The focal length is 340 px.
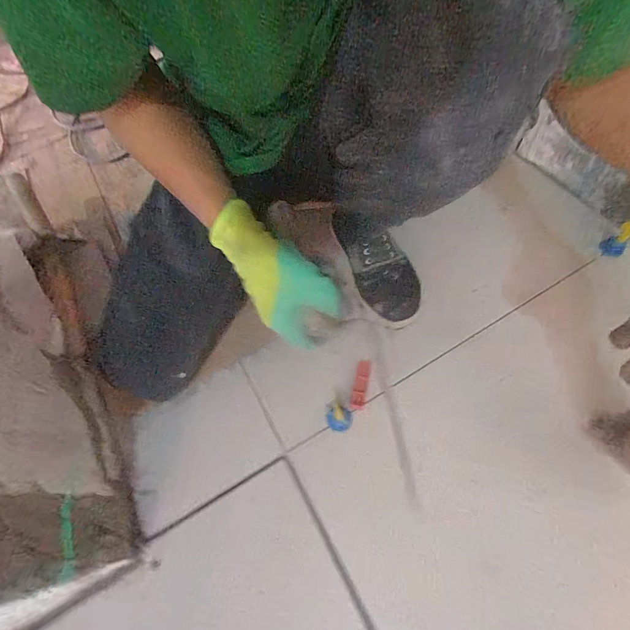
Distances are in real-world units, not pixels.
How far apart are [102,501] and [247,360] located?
236 mm

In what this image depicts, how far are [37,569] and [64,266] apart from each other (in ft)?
1.545

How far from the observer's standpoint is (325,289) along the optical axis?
31.7 centimetres

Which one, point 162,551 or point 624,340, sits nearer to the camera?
point 624,340

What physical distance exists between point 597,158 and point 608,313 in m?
0.258

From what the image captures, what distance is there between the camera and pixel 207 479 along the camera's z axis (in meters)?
0.455

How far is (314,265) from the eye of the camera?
31.5cm

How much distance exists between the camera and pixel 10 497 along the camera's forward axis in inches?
11.77

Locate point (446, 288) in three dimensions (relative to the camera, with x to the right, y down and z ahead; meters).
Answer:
(0.227, -0.046, 0.590)

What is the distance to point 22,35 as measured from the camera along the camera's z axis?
239 mm

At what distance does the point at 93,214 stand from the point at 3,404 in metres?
0.473

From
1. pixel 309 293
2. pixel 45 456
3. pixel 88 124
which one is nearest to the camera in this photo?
pixel 309 293

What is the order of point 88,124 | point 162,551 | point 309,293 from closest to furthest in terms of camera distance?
point 309,293, point 162,551, point 88,124

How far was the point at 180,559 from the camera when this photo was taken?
410 mm

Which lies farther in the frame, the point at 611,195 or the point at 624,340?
the point at 611,195

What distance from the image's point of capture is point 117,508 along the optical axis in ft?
1.340

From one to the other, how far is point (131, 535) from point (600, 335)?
69.3 cm

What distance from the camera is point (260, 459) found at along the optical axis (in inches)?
17.95

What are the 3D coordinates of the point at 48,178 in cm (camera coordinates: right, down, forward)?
(-57.9, -29.7, 74.1)

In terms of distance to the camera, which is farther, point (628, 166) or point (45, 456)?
point (628, 166)

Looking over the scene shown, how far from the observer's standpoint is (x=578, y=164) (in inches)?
22.62

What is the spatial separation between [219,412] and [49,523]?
21.0 cm

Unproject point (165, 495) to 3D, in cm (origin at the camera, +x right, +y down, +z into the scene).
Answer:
(-19.4, 23.4, 44.3)
